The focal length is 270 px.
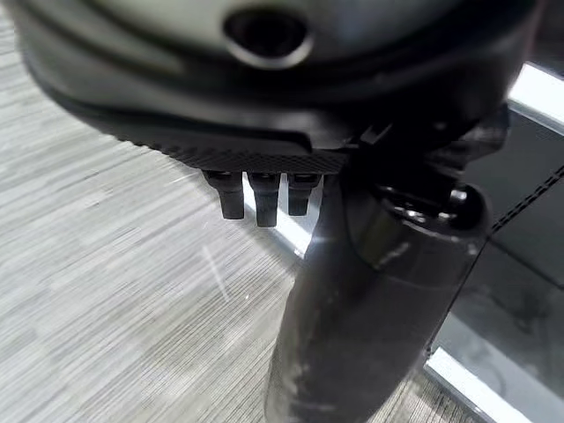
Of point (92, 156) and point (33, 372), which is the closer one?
point (33, 372)

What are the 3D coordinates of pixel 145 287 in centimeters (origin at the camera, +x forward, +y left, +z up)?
(58.8, 32.7, -14.5)

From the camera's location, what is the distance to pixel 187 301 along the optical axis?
0.58m

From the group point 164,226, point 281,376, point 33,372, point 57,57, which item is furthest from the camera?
point 164,226

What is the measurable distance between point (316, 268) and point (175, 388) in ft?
1.87

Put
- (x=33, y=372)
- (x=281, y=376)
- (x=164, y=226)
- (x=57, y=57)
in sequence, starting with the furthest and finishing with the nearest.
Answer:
1. (x=164, y=226)
2. (x=33, y=372)
3. (x=281, y=376)
4. (x=57, y=57)

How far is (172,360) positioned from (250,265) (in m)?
0.24

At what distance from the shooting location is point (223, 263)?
638 mm

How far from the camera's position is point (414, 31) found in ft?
0.14

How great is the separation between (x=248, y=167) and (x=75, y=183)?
2.867 feet

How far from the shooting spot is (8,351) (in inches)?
19.52

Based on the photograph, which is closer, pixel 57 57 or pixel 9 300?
pixel 57 57

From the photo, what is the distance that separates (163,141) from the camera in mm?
61

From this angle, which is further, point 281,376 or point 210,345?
point 210,345

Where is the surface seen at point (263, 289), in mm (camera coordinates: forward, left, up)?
(612, 72, -155)

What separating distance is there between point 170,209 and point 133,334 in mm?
311

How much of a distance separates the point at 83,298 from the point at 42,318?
0.08m

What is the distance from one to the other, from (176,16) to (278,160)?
0.116 ft

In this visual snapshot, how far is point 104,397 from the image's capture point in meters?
0.47

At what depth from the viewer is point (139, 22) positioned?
1.65 inches

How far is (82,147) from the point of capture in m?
0.80

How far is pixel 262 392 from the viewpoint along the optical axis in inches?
19.86

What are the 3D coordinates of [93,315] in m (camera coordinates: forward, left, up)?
(0.547, 0.410, -0.192)
